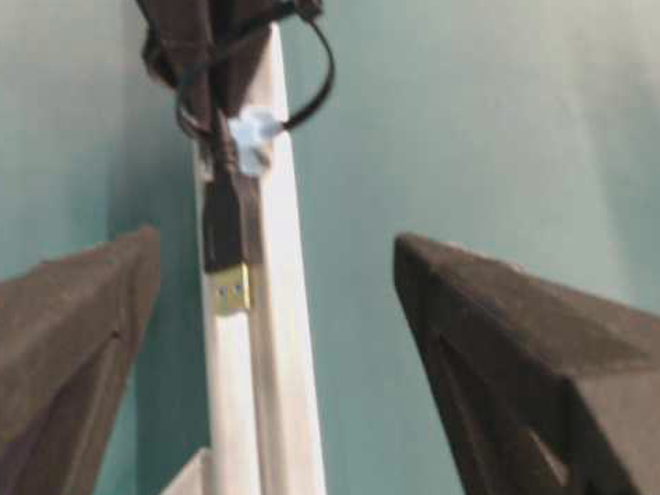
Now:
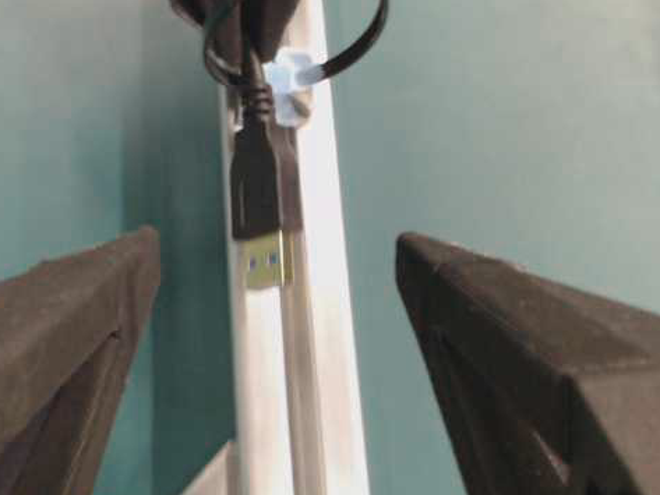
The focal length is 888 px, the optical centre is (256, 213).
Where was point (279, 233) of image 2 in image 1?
[243, 266]
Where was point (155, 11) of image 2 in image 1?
[135, 79]
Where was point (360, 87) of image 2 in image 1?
[316, 142]
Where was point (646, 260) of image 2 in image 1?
[569, 288]
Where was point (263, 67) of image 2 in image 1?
[229, 124]
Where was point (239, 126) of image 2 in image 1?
[209, 175]
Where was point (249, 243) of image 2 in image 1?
[218, 275]
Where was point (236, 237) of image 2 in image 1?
[207, 270]
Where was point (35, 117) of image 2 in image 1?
[29, 170]
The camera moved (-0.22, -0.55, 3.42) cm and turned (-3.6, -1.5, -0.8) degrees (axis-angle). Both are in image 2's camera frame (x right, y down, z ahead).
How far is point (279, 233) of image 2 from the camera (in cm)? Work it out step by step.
Same point in image 1: (243, 266)
Lens distortion: small
With the camera's turn undone = (243, 266) rotated by (3.6, 1.5, 0.8) degrees = (266, 210)
Shift in y = 210 − 233 = -23 px
Pixels from centre = 210 − 213 = -3 px
Depth = (focal length × move down − pixels from centre × move ahead) ÷ shift = (888 × (-0.55) − (-3) × 3.42) ÷ (-23) = (-488.4 − (-10.26)) ÷ (-23) = -478.14 ÷ (-23) = 20.8 cm
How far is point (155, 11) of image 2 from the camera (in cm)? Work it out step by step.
Same point in image 1: (135, 79)
Lens distortion: small
With the camera's turn undone = (135, 79) rotated by (3.6, 1.5, 0.8) degrees = (160, 20)
Shift in y = 20 − 11 = 9 px, too small to triangulate
Depth ≈ 27.4 cm
